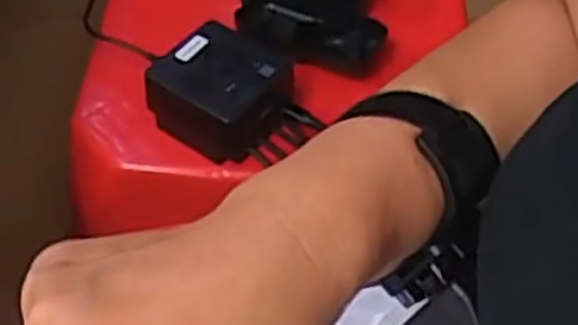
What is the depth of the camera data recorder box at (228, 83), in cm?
60.7
